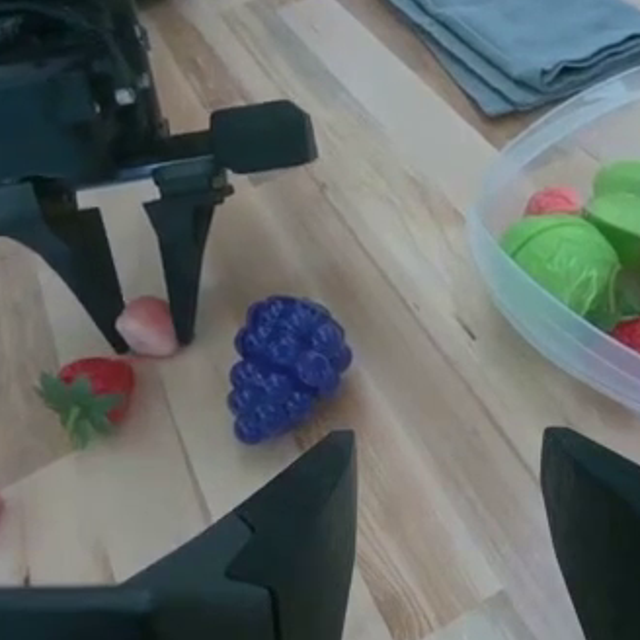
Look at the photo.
forward gap from fingertips along the approach axis to the red strawberry near column 86, row 395 (centimetres)	15.7
the red strawberry near column 86, row 395 left/right of gripper	left
in-plane offset from the tool axis to the grey-blue cloth near column 529, row 43 (centimetres)	right 7.8; up 9.3
the pink fruit near column 143, row 322 distance (gripper tips) (centimetres)	22.9
fingertips to the grey-blue cloth near column 529, row 43 along approach axis (centimetres)	34.7
